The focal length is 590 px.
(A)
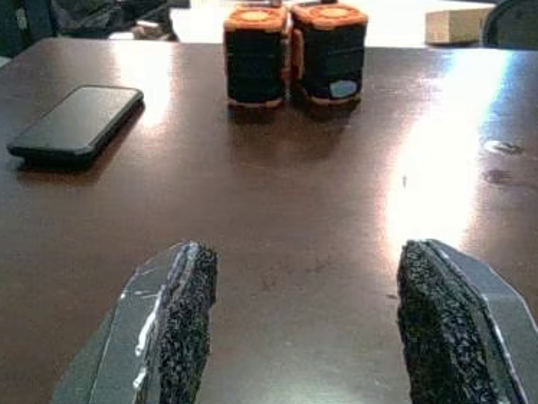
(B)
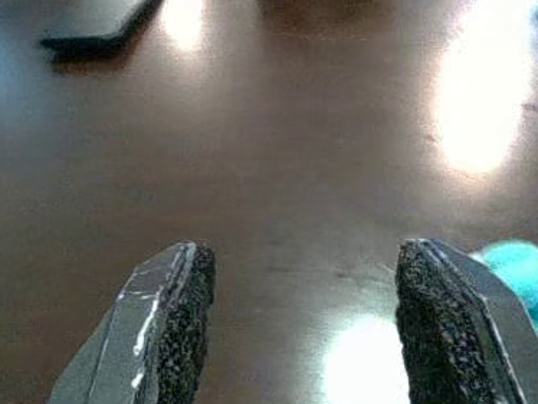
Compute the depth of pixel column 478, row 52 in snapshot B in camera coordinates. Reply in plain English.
The camera's distance to pixel column 478, row 52 in snapshot B comes out to 41.6 cm.
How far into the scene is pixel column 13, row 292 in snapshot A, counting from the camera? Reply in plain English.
The distance from the camera to pixel column 13, row 292 in snapshot A is 36.0 cm.
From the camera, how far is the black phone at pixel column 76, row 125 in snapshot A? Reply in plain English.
Seen from the camera, the black phone at pixel column 76, row 125 in snapshot A lies at a depth of 53.7 cm.
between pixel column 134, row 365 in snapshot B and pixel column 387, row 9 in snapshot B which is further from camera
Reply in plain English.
Between pixel column 134, row 365 in snapshot B and pixel column 387, row 9 in snapshot B, the more distant from the lens is pixel column 387, row 9 in snapshot B.
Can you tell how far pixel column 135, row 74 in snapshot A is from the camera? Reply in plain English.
From the lens, pixel column 135, row 74 in snapshot A is about 69.3 cm away.
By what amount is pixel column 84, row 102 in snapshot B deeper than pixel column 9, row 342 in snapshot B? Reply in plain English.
Along the viewing axis, pixel column 84, row 102 in snapshot B lies beyond pixel column 9, row 342 in snapshot B by 17.0 cm.
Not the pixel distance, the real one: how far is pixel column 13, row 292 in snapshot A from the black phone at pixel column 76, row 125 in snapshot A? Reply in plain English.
Measured in 3D, the distance from pixel column 13, row 292 in snapshot A to the black phone at pixel column 76, row 125 in snapshot A is 21.8 cm.
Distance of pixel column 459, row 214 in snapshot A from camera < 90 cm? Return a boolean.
True
